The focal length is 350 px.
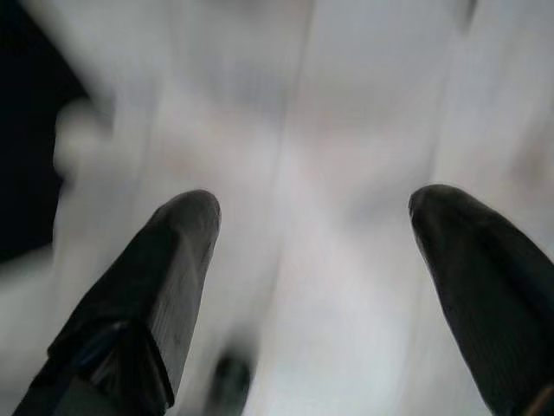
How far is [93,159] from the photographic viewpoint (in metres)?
0.700

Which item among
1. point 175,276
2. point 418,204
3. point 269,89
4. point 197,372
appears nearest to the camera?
point 175,276

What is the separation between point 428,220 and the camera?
3.64 inches

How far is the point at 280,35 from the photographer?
0.743 metres

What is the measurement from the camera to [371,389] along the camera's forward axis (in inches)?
24.03

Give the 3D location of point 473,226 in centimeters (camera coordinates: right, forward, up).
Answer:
(4.2, 7.5, -0.5)

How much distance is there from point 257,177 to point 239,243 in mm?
133

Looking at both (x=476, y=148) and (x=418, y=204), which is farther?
(x=476, y=148)

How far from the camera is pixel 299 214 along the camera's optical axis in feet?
2.160

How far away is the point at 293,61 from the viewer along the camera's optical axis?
2.394 feet

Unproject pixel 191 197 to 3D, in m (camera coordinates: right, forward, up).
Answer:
(-0.023, 0.097, 0.002)

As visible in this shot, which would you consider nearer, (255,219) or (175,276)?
(175,276)

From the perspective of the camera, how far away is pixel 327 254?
0.645 metres

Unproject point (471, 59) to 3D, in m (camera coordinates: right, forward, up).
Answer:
(0.434, 0.767, 0.322)

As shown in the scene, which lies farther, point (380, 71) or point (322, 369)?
point (380, 71)

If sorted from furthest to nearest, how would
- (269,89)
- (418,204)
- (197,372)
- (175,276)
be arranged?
1. (269,89)
2. (197,372)
3. (418,204)
4. (175,276)

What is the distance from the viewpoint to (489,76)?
766 millimetres

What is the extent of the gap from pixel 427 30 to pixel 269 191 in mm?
511

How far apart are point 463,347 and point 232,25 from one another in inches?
31.89

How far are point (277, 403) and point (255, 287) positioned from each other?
0.194m

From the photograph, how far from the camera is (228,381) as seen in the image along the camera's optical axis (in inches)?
23.28

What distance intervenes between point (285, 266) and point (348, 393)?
0.791ft

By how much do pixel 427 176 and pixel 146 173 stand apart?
569mm
